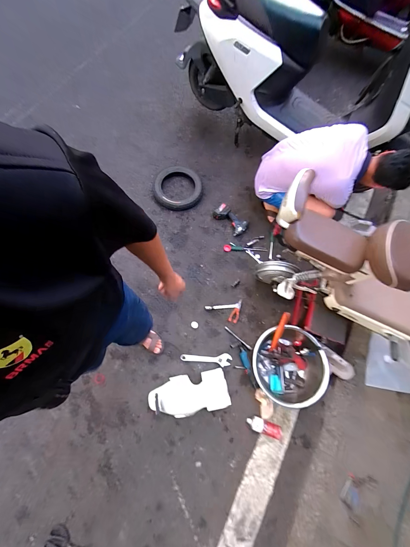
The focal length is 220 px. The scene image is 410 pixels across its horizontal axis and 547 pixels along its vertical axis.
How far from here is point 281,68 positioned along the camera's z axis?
3.968 ft

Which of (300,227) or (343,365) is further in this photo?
(343,365)

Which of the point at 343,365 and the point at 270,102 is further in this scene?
the point at 270,102

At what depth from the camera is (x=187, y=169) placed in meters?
1.55

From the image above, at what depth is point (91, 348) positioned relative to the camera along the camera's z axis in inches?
15.52

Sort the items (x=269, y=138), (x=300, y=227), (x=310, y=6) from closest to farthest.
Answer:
(x=300, y=227), (x=310, y=6), (x=269, y=138)

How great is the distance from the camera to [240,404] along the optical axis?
121.9 cm

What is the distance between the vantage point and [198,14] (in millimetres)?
1168

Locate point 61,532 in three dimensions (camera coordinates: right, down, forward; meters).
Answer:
(-0.654, 1.185, 1.014)

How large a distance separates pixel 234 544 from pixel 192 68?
8.832 feet

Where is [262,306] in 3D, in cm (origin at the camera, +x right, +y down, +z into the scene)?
(36.1, 20.6, 139.5)

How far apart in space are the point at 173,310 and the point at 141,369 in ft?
1.22

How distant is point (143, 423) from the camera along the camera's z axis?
3.878 feet

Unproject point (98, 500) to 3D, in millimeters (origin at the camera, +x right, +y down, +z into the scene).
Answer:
(-509, 1083, 1059)

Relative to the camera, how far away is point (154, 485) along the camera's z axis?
1.10 m

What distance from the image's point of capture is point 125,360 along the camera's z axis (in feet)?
4.12

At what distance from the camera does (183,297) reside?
1.38 meters

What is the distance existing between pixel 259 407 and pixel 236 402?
12.7cm

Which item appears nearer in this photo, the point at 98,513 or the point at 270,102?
the point at 98,513

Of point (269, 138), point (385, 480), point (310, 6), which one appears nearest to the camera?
point (310, 6)

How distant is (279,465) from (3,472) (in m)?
1.35

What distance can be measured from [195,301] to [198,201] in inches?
27.48

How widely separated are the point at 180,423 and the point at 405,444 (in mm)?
1241
